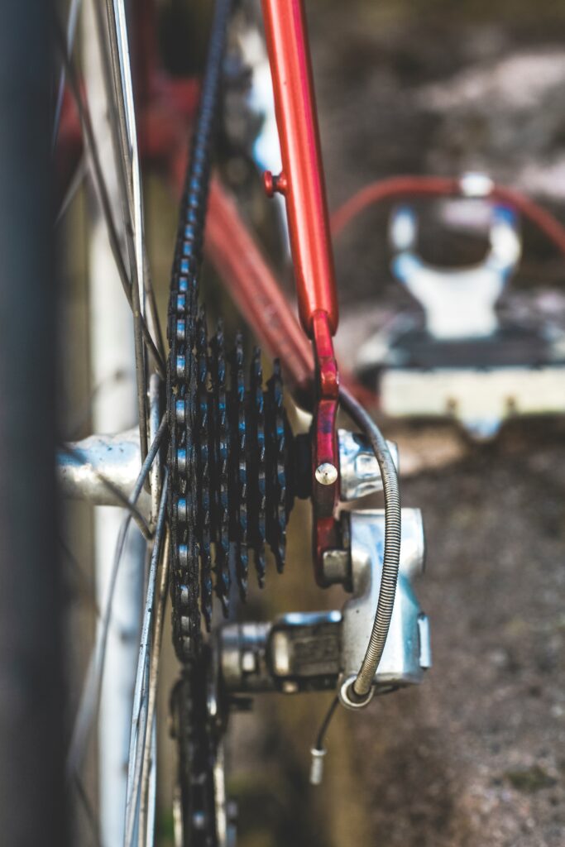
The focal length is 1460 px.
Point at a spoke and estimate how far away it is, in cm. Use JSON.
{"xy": [102, 629], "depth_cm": 44.5}
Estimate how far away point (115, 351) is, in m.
0.576
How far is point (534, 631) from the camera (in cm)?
55.2
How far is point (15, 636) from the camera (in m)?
0.275
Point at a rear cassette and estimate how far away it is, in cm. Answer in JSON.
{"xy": [222, 468], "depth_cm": 37.7}
